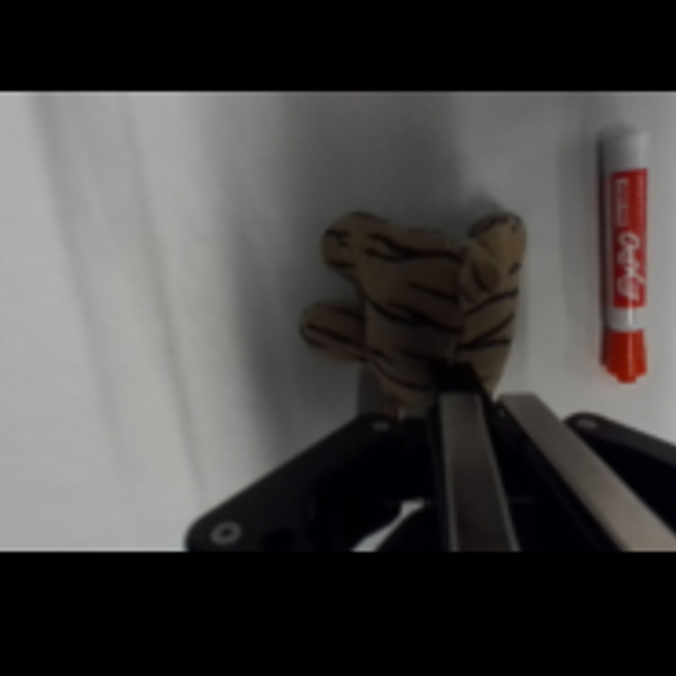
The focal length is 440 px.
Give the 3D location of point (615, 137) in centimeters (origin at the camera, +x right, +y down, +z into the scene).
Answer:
(13.1, -9.6, 19.9)

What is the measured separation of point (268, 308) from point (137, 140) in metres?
0.10

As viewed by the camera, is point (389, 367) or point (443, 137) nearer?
point (389, 367)

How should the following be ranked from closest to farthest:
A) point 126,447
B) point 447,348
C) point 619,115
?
point 447,348 → point 619,115 → point 126,447

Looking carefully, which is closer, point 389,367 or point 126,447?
point 389,367

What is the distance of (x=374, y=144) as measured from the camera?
208 mm

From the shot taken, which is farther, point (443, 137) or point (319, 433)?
point (319, 433)

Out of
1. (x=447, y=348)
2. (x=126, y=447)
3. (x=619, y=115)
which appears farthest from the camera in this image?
(x=126, y=447)

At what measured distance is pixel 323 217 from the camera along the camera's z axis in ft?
0.71

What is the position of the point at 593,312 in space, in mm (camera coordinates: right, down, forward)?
(135, -14, 225)

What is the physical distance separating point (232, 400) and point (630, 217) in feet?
0.71

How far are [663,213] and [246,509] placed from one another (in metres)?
0.24

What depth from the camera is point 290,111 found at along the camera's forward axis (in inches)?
8.05

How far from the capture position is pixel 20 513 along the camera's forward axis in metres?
0.25

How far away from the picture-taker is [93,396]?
0.24 meters

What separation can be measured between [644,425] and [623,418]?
1.4 cm

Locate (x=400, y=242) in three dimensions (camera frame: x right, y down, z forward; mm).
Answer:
(24, -37, 169)

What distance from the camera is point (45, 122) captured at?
0.21m

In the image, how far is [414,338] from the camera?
168 mm

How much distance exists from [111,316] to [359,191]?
0.450 feet

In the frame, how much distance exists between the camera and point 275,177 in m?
0.21

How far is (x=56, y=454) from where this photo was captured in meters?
0.24
